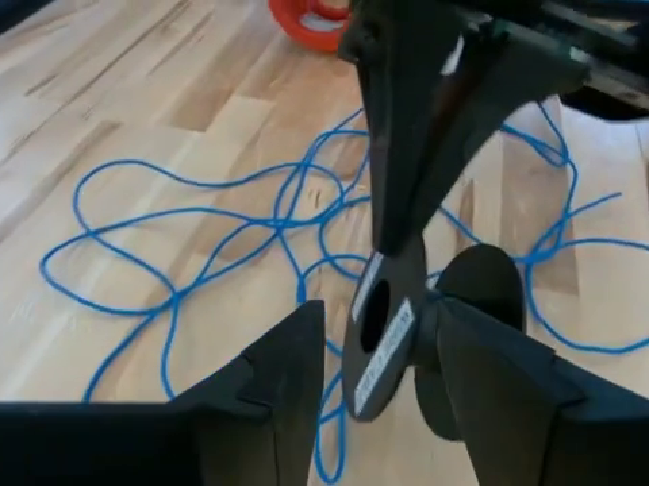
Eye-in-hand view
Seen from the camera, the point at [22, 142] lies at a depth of 33 cm.
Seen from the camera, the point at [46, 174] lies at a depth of 31 cm.
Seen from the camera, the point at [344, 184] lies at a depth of 30 cm.
